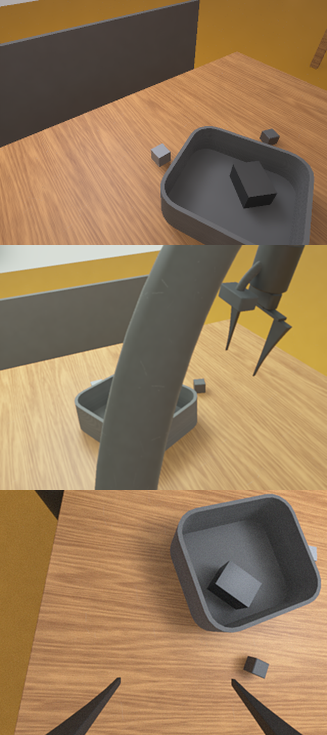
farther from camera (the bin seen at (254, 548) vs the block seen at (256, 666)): the bin
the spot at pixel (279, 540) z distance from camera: 0.333 metres
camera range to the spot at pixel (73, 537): 0.305 metres
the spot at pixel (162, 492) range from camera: 0.336 metres
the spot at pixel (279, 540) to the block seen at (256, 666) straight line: 0.258 metres
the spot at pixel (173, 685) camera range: 0.306 metres
